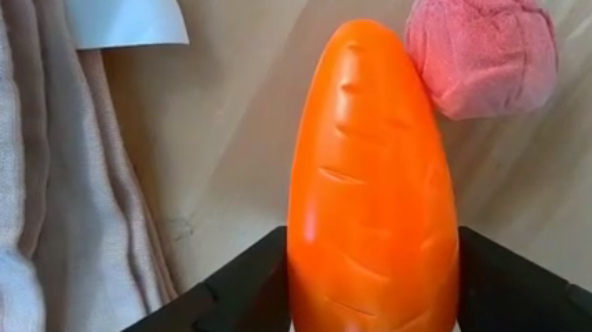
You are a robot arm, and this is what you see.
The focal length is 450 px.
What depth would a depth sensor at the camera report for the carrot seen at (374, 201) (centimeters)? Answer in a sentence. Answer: I'd estimate 8.2 cm.
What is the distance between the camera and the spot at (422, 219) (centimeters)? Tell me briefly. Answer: 8.3 cm or so.
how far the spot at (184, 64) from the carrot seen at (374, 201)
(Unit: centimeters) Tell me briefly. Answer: Roughly 5.8 cm in a straight line.
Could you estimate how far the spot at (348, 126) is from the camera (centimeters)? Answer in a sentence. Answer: Its depth is about 8.3 cm.
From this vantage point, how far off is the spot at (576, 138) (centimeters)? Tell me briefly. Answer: Depth: 10.5 cm.
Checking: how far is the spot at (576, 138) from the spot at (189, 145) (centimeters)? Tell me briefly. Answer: About 9.7 cm apart.
